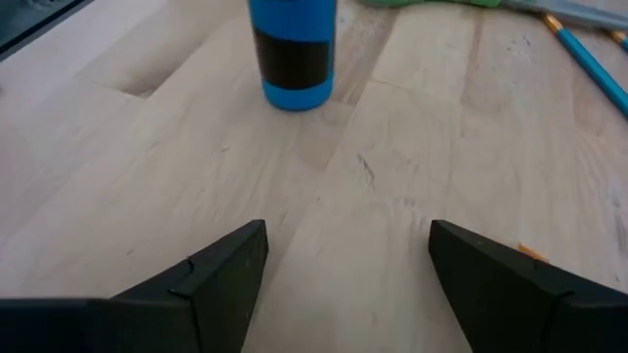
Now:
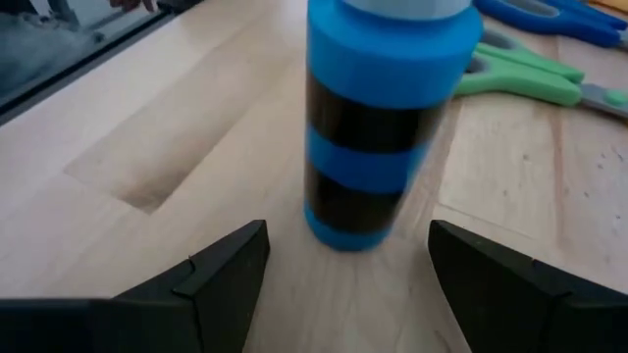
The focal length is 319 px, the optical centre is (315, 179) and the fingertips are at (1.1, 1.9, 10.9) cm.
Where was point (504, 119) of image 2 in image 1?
[435, 20]
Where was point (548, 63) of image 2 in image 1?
out of view
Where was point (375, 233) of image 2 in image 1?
[316, 86]
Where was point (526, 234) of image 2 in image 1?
[436, 95]
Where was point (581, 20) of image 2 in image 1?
out of view
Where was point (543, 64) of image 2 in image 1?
out of view
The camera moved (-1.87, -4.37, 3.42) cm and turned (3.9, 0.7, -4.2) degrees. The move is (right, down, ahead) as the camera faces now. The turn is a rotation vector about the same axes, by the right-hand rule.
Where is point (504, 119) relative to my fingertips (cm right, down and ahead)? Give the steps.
Match in image 1: (435, 20)
Lens distortion: small
Without the rotation = (435, 20) rotated by (-3.9, -0.7, 4.2) degrees = (437, 56)
Shift in x = 437 − 504 = -67 px
Pixels from centre = 437 − 315 = 122 px
Depth = (focal length × move right − pixels from centre × move ahead) / shift = (319 × (-1.87) − 122 × 3.42) / (-67) = (-596.53 − 417.24) / (-67) = -1013.77 / (-67) = 15.1 cm
Right of the camera = (x − centre x) × depth / focal length = (504 − 315) × 15.1 / 319 = 8.9 cm
Down from the camera = (y − centre y) × depth / focal length = (119 − 179) × 15.1 / 319 = -2.8 cm
Offset = (right, down, depth) − fingertips = (8.9, -2.8, 15.1) − (1.1, 1.9, 10.9) = (7.8, -4.7, 4.2) cm
Between the fingers? no
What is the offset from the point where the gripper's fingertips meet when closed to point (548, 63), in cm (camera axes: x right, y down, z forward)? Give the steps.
Match in image 1: out of view, so can't triangulate
Depth by eye ≈ 16.2 cm
Right of the camera = (x − centre x) × depth / focal length = (548 − 315) × 16.2 / 319 = 11.8 cm
Down from the camera = (y − centre y) × depth / focal length = (63 − 179) × 16.2 / 319 = -5.9 cm
Offset = (right, down, depth) − fingertips = (11.8, -5.9, 16.2) − (1.1, 1.9, 10.9) = (10.7, -7.8, 5.3) cm
Between the fingers? no
